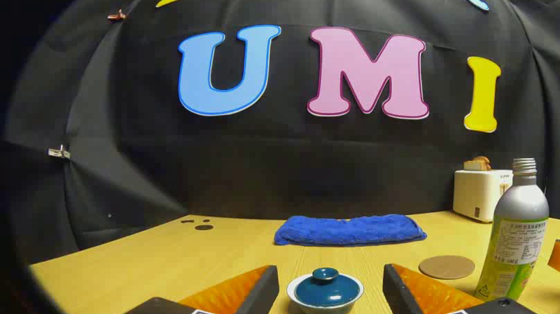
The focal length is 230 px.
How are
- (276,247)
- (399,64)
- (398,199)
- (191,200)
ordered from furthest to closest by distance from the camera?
(191,200)
(398,199)
(399,64)
(276,247)

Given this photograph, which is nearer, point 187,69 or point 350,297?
point 350,297

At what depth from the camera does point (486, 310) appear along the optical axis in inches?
1.46

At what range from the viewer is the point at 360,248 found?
0.416m

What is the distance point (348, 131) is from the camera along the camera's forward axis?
61.8cm

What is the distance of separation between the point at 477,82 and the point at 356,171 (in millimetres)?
576

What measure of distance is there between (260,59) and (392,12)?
0.484 m

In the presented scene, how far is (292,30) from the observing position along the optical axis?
0.586 metres

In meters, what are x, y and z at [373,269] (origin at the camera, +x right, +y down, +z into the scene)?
(0.142, 0.211, 0.303)

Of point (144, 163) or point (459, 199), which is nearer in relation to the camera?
point (459, 199)

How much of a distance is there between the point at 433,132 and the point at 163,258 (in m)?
0.814

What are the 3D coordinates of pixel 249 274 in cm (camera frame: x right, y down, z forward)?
(-2.6, 8.7, 13.0)

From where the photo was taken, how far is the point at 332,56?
58.0 cm

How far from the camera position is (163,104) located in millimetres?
636

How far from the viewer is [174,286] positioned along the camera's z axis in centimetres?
25.6

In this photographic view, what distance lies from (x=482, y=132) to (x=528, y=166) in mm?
654

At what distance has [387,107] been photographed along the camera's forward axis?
586mm

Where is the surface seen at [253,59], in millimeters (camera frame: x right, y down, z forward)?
(-92, -319, 598)

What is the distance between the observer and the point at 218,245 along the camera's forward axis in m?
0.468

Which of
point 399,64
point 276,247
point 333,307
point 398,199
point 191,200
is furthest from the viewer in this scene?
point 191,200

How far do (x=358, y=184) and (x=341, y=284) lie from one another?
0.490 meters

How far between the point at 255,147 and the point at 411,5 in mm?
796

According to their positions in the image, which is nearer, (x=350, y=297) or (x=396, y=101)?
(x=350, y=297)
